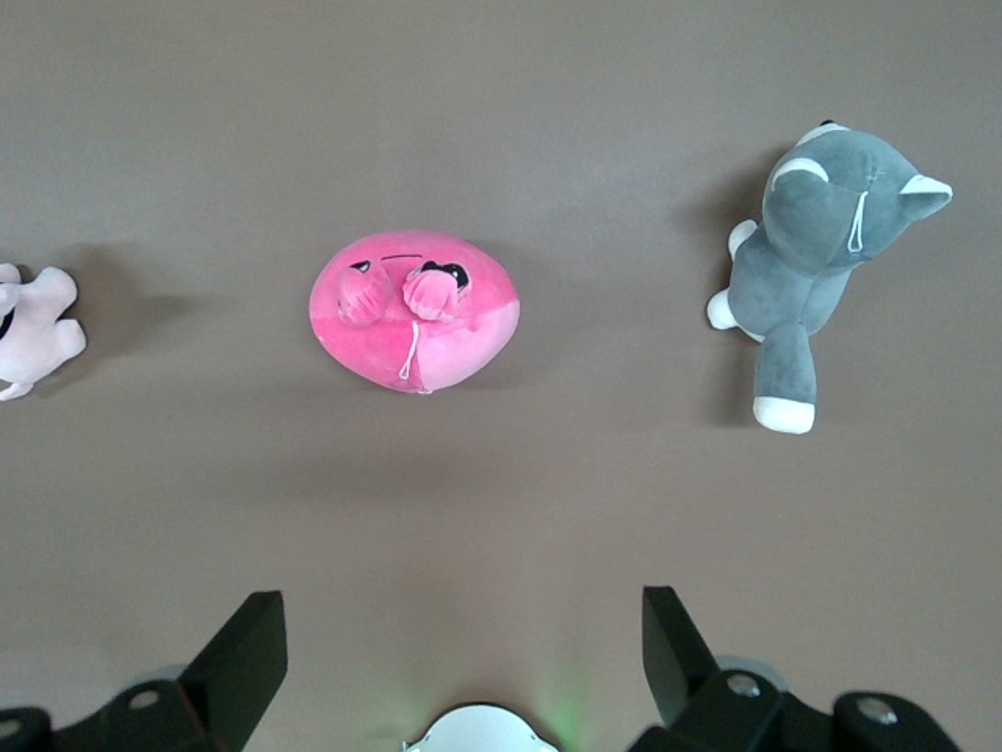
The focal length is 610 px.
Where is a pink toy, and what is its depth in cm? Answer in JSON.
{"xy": [412, 306], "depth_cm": 45.7}
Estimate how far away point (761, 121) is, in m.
0.597
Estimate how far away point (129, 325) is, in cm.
64.9
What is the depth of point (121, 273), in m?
0.638
